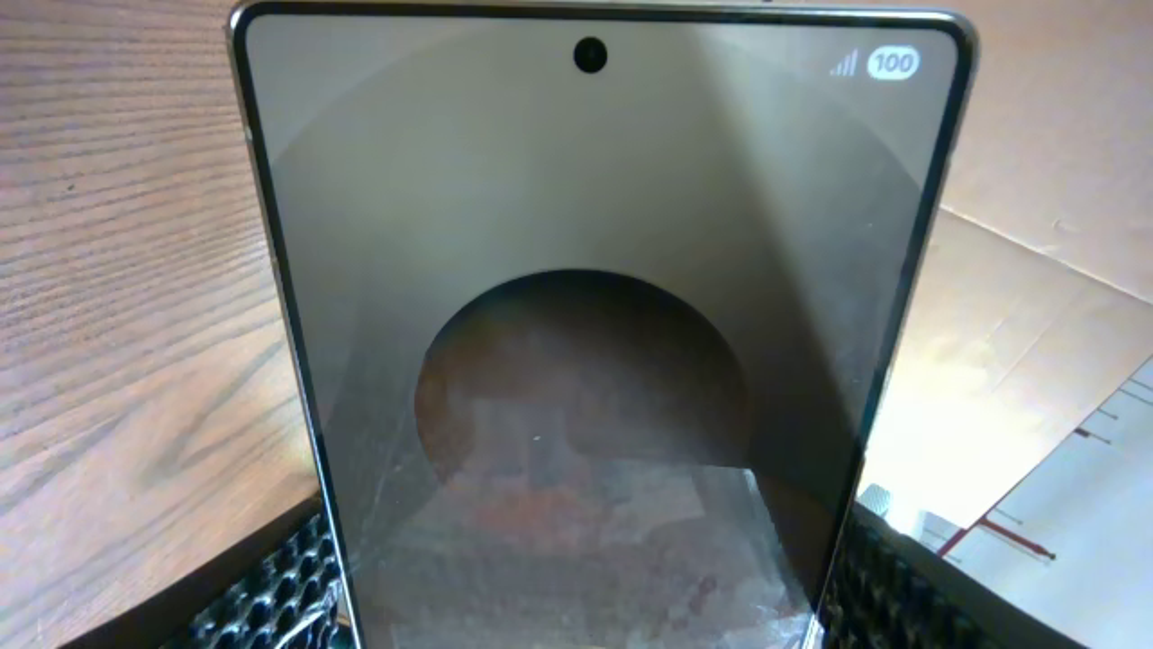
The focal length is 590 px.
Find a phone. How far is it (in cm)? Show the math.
Location: (599, 195)
Edge pixels: (287, 324), (897, 329)
Span in the image = √((897 − 287)² + (329 − 324)²) = 610 px
Actual span ≈ 7.7 cm
Depth = focal length × actual span / span in the image = 590 × 7.7 / 610 = 7.4 cm
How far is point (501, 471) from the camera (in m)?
0.085
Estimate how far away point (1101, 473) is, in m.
3.056
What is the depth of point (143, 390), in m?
0.217
